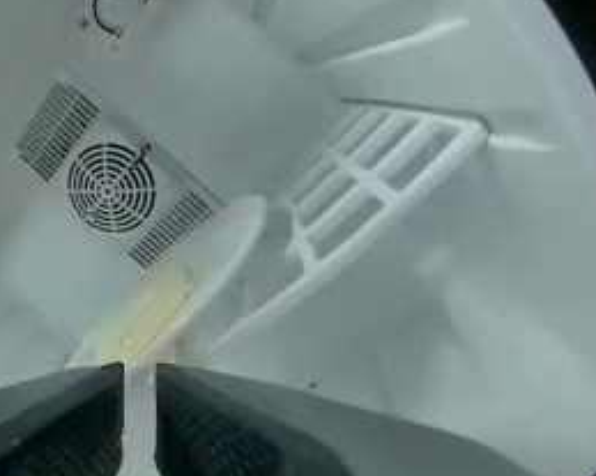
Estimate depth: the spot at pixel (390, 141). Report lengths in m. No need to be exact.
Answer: 0.15 m, roughly.
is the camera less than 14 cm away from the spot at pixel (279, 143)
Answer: No
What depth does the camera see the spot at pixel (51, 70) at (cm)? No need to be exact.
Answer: 21 cm, roughly.
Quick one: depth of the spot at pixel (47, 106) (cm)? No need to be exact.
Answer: 22 cm, roughly.
